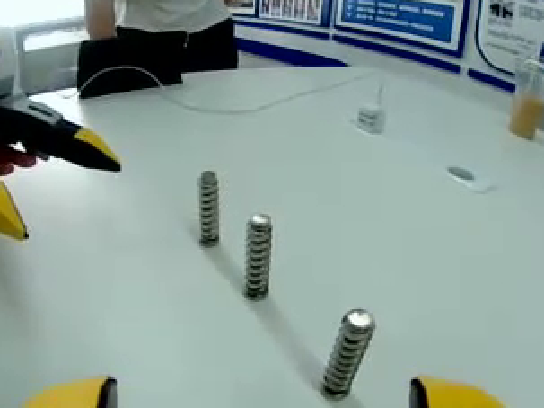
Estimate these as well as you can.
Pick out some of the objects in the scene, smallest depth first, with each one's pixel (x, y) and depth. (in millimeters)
1. metal spring: [356, 329], 155 mm
2. metal spring: [259, 239], 223 mm
3. metal spring: [209, 184], 268 mm
4. white power adapter: [370, 119], 553 mm

